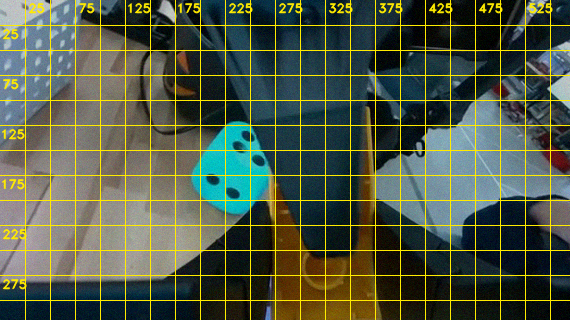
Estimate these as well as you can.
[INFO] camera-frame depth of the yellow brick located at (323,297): 9.3cm
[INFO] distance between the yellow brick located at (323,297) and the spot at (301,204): 3.4cm
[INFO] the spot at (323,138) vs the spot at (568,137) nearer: The spot at (323,138)
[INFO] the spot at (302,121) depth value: 7.7cm
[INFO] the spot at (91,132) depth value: 36.4cm
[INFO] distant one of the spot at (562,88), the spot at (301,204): The spot at (562,88)
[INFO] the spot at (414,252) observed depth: 6.9cm
